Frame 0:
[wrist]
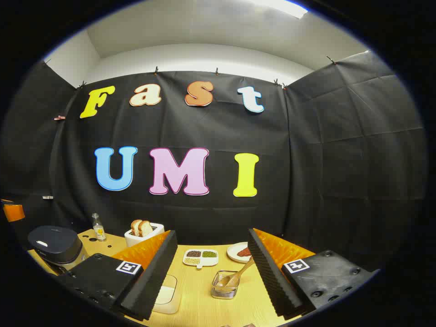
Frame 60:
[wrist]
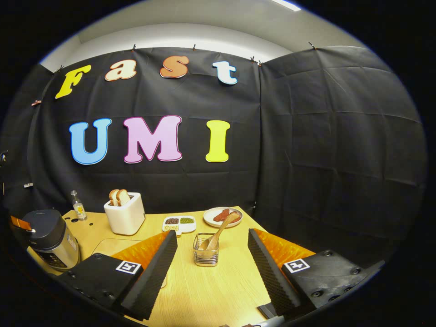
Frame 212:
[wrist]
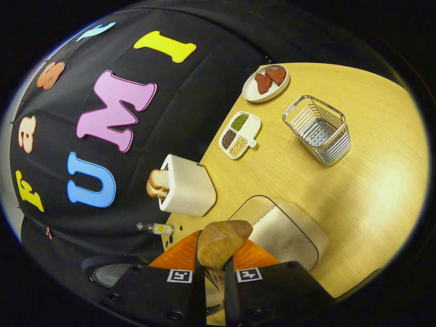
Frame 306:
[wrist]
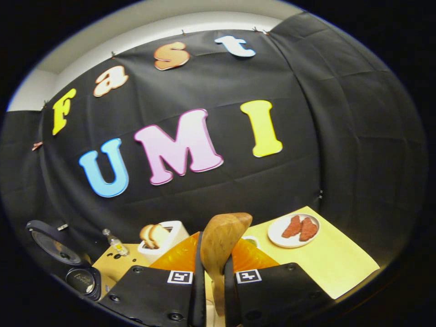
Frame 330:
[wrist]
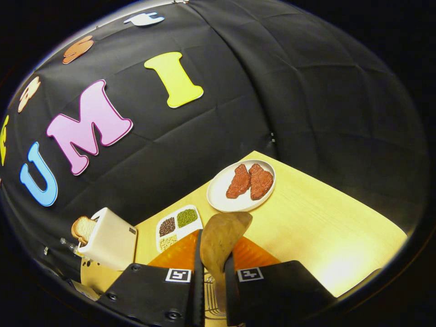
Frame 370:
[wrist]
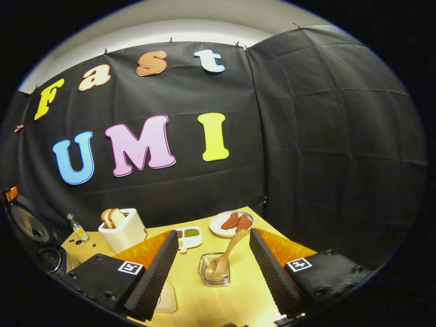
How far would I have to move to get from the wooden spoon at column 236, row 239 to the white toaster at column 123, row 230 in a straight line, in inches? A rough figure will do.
16 inches
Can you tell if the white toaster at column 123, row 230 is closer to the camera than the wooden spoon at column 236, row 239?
No
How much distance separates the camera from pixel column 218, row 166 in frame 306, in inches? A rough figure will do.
26 inches
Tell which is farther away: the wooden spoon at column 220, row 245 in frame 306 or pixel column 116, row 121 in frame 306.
Pixel column 116, row 121 in frame 306
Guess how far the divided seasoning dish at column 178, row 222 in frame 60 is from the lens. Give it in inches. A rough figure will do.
25 inches
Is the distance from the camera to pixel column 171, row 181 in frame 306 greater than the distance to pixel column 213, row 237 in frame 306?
Yes
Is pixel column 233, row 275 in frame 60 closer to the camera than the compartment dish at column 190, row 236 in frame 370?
Yes
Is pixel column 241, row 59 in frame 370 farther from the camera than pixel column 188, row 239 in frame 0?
Yes
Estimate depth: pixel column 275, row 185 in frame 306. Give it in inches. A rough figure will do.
29 inches
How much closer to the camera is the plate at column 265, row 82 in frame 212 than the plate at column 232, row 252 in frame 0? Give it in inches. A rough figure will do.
8 inches
